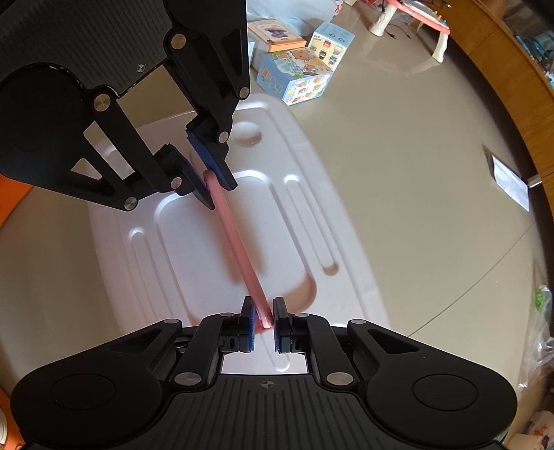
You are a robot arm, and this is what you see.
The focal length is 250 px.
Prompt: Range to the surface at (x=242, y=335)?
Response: About 9.1 cm from the camera.

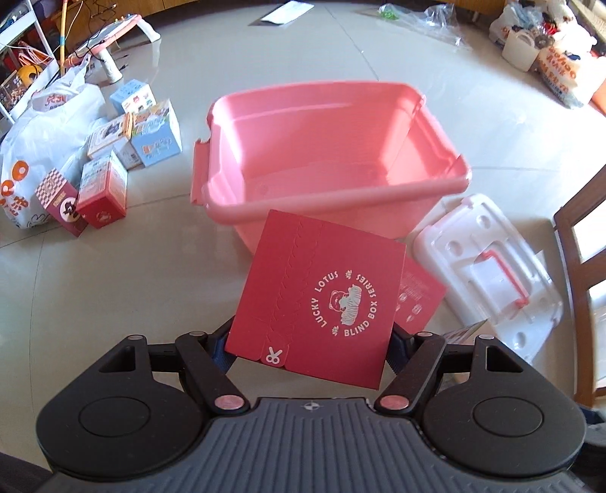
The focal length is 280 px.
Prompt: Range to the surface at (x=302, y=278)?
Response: About 11.4 cm from the camera.

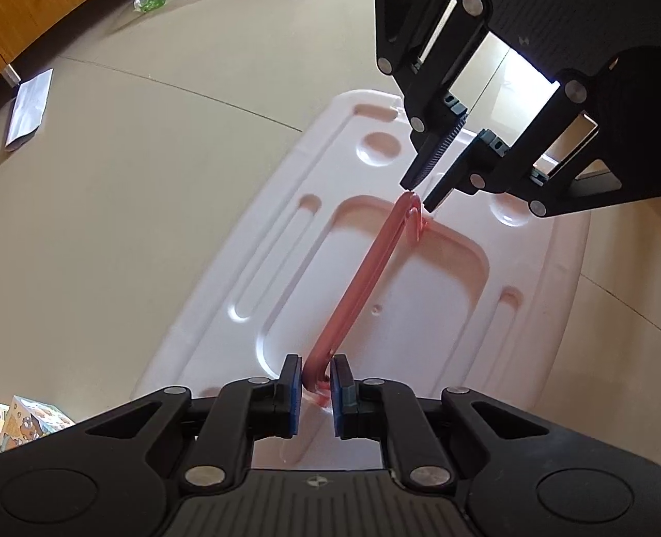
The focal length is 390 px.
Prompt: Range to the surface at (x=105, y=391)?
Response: About 35.5 cm from the camera.

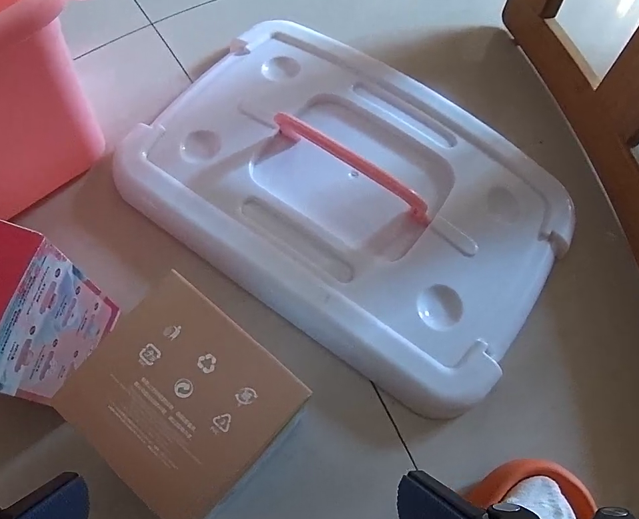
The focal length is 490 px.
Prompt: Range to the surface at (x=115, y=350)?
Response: About 16.7 cm from the camera.

